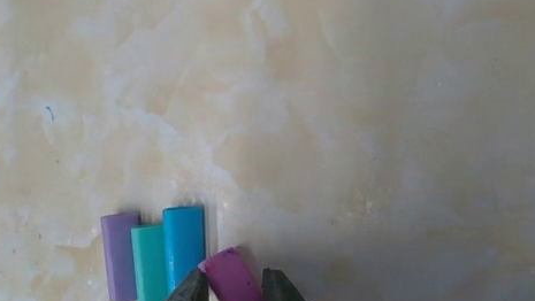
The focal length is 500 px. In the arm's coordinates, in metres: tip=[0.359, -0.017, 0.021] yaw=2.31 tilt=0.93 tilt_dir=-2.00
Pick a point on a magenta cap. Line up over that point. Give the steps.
Magenta cap: pixel (232, 284)
Where the gripper would land: (241, 277)
Error right in the image ≈ -0.003 m
Error up in the image ≈ -0.002 m
Image right, in the arm's axes = (cos(yaw), sin(yaw)) = (cos(2.31), sin(2.31)) = (-0.674, 0.739)
Image up, in the arm's axes = (-sin(yaw), cos(yaw)) = (-0.739, -0.674)
Move = error right · image right + error up · image up = -0.003 · (-0.674, 0.739) + (-0.002) · (-0.739, -0.674) = (0.004, -0.001) m
New position = tip + move = (0.359, -0.017) + (0.004, -0.001) = (0.363, -0.018) m
Length of the move = √(0.004² + (-0.001)²) = 0.004 m
Lined up to begin with (within 0.02 m)? 0.004 < 0.02, so yes
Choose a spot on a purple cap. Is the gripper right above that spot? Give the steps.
Purple cap: pixel (114, 223)
Where the gripper would land: (241, 277)
Error right in the image ≈ -0.049 m
Error up in the image ≈ 0.015 m
Image right, in the arm's axes = (cos(yaw), sin(yaw)) = (cos(2.31), sin(2.31)) = (-0.674, 0.739)
Image up, in the arm's axes = (-sin(yaw), cos(yaw)) = (-0.739, -0.674)
Move = error right · image right + error up · image up = -0.049 · (-0.674, 0.739) + 0.015 · (-0.739, -0.674) = (0.022, -0.046) m
New position = tip + move = (0.359, -0.017) + (0.022, -0.046) = (0.381, -0.063) m
Length of the move = √(0.022² + (-0.046)²) = 0.051 m
Lined up (within 0.02 m)? 0.051 ≥ 0.02, so no
